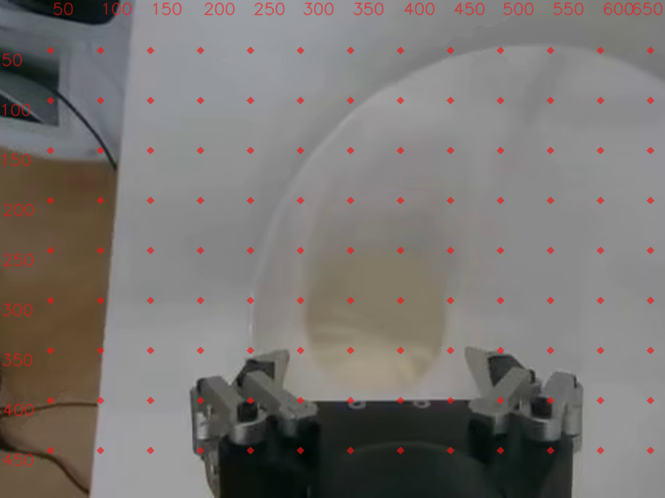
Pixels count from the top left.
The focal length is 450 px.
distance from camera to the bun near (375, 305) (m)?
0.258
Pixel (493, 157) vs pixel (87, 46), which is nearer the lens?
pixel (493, 157)
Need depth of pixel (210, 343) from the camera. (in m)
0.266
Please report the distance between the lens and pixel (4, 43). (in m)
0.749
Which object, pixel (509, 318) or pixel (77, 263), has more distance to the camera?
pixel (77, 263)
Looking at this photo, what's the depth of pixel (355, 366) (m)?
0.260
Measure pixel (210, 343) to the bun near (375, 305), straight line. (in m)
0.100
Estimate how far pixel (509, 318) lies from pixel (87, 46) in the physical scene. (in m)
0.783
